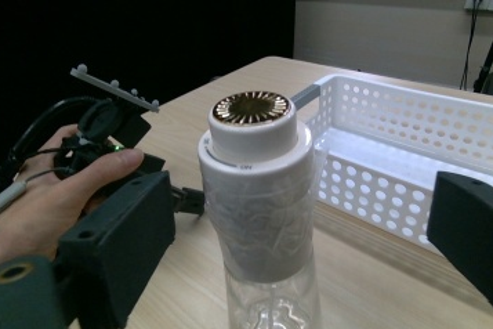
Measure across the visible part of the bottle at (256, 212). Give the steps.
Actual size ~ 4.0 cm
Edge pixels: (210, 216), (311, 209)
Size in pixels = sqrt((311 - 210)**2 + (216 - 209)**2) = 101 px
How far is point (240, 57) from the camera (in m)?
1.444
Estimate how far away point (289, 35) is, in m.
1.541
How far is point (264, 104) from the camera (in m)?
0.109
